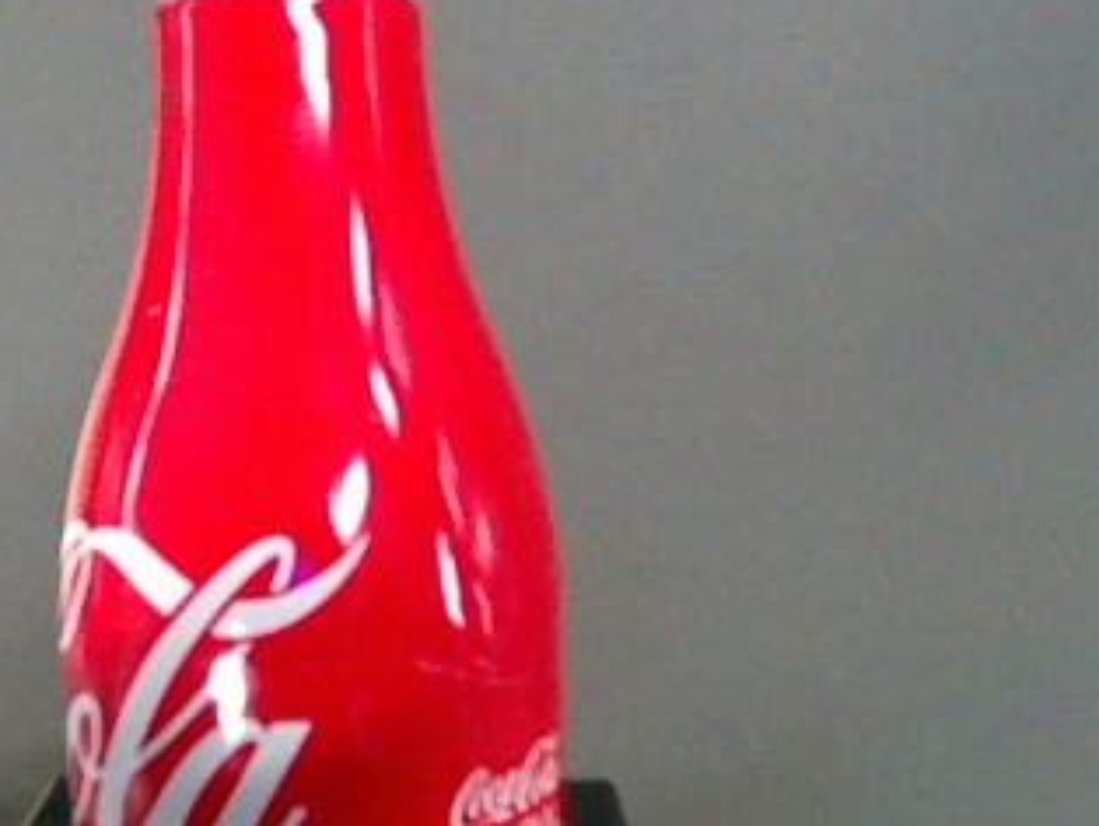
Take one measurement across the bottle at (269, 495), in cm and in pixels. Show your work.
Real span: about 4.5 cm
Endpoints: (71, 495), (544, 495)
Apparent span = 544 - 71 = 473 px
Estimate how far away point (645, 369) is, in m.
0.51
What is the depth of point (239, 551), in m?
0.12
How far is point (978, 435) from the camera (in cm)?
52.7
